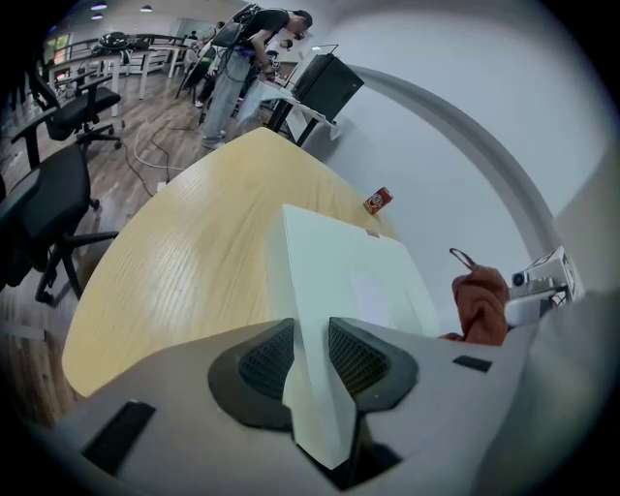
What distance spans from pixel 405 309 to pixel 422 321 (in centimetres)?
5.0

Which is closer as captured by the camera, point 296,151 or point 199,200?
point 199,200

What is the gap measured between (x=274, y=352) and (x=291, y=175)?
1.004ft

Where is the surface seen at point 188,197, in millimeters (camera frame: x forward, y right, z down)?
(143, -149, -61)

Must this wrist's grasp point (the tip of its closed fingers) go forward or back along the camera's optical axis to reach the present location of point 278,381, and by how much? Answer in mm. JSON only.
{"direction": "back", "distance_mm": 26}

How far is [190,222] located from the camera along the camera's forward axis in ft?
0.435

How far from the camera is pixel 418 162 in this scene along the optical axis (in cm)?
82.9

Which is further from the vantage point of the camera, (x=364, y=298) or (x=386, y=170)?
(x=386, y=170)

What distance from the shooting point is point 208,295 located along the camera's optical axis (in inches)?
4.44

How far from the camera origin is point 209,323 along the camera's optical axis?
102 mm

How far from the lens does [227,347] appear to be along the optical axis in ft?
0.204

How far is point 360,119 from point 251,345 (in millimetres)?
1879

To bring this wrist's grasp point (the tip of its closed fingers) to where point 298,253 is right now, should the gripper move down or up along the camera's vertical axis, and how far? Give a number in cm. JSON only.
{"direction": "up", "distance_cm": 4.8}

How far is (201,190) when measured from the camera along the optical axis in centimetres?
15.8

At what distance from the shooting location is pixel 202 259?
12.5 centimetres

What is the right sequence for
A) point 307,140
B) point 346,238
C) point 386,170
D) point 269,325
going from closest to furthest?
point 269,325
point 346,238
point 386,170
point 307,140

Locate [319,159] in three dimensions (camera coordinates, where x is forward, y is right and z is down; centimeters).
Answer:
(167.7, 10.2, -110.3)

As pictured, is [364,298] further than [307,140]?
No

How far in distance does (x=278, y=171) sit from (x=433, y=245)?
978mm

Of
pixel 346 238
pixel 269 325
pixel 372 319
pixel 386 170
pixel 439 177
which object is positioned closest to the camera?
pixel 269 325

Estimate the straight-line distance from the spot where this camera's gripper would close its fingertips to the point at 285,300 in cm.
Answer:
3.6

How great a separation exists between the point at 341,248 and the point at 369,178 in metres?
1.237

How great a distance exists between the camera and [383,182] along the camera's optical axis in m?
1.049

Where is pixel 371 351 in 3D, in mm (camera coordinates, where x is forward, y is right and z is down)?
(64, 32, 55)

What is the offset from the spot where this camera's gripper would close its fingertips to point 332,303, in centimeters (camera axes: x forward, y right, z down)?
(1.6, 1.2, -0.2)

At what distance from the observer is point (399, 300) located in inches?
6.57

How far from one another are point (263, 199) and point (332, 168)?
154.2 centimetres
